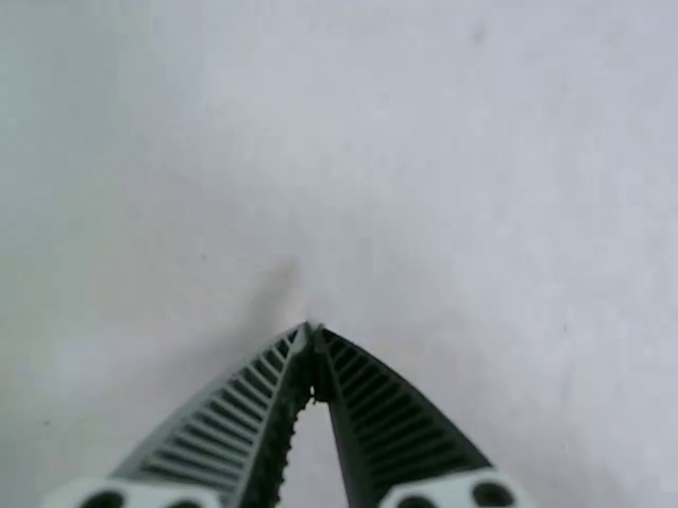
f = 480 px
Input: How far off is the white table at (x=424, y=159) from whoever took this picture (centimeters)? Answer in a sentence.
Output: Seen from the camera, the white table at (x=424, y=159) lies at a depth of 12.8 cm.
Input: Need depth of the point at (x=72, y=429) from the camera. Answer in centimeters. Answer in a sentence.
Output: The point at (x=72, y=429) appears at a camera distance of 13.9 cm.
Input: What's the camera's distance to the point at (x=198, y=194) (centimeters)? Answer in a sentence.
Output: From the viewpoint of this photo, the point at (x=198, y=194) is 13.0 cm away.
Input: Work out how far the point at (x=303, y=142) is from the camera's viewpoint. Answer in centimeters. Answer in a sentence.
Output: By my estimate, the point at (x=303, y=142) is 12.7 cm from the camera.
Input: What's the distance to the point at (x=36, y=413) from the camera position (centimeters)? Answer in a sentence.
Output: In this image, the depth of the point at (x=36, y=413) is roughly 14.0 cm.
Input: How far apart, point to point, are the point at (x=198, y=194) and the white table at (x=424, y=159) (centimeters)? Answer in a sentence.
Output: Going straight from the point at (x=198, y=194) to the white table at (x=424, y=159) covers 6.1 cm.
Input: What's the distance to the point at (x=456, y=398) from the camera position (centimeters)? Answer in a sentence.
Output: The point at (x=456, y=398) lies at roughly 13.7 cm from the camera.
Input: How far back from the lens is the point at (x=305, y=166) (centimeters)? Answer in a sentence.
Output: Seen from the camera, the point at (x=305, y=166) lies at a depth of 12.8 cm.
